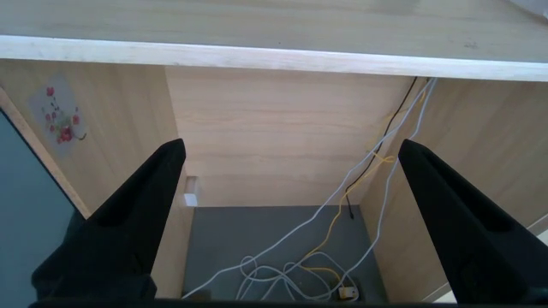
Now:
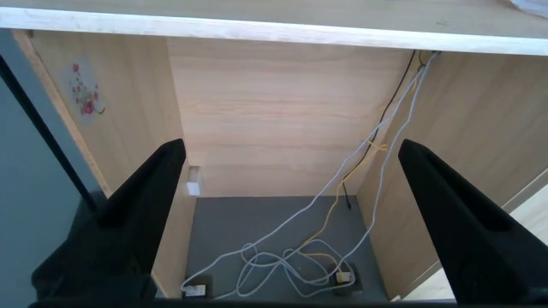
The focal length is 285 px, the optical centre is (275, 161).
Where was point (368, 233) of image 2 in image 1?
[373, 247]
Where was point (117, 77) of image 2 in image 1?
[103, 95]
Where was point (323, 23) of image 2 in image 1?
[333, 49]
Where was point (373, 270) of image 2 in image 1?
[377, 285]
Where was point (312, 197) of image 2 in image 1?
[317, 207]
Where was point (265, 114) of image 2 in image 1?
[265, 124]
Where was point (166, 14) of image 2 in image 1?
[146, 39]
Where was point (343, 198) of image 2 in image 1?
[346, 208]
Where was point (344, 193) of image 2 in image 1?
[347, 203]
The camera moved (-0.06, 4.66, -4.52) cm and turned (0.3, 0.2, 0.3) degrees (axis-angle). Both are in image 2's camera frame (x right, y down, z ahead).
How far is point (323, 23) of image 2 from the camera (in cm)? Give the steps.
Match in image 1: (333, 49)
Lens distortion: small
With the camera's turn undone = (333, 49) rotated by (-0.3, -0.2, -0.3) degrees = (331, 50)
Disparity in y = 50 − 23 = 27 px
Pixels from centre = 50 − 161 = -111 px
Depth = (focal length × move down − pixels from centre × move ahead) ÷ disparity = (285 × 4.66 − (-111) × (-4.52)) ÷ 27 = (1328.1 − 501.72) ÷ 27 = 826.38 ÷ 27 = 30.6 cm
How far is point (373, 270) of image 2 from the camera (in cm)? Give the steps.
Match in image 1: (377, 285)
Lens distortion: small
With the camera's turn undone = (377, 285) rotated by (-0.3, -0.2, -0.3) degrees = (377, 286)
Disparity in y = 286 − 270 = 16 px
Pixels from centre = 286 − 161 = 125 px
Depth = (focal length × move down − pixels from centre × move ahead) ÷ disparity = (285 × 4.66 − 125 × (-4.52)) ÷ 16 = (1328.1 − (-565)) ÷ 16 = 1893.1 ÷ 16 = 118.3 cm
